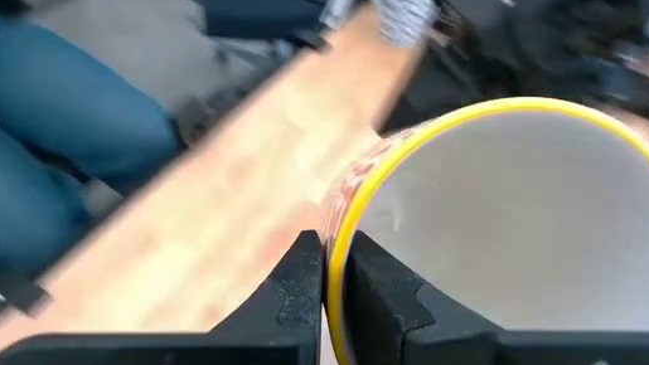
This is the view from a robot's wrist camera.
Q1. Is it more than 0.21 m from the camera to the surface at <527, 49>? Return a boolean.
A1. true

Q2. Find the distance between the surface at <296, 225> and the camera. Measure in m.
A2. 0.452 m

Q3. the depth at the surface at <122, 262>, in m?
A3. 0.401 m

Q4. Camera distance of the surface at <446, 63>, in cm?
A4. 30.1 cm

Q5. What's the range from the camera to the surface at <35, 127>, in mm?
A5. 610 mm

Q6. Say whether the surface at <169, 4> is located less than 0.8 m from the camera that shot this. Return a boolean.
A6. false

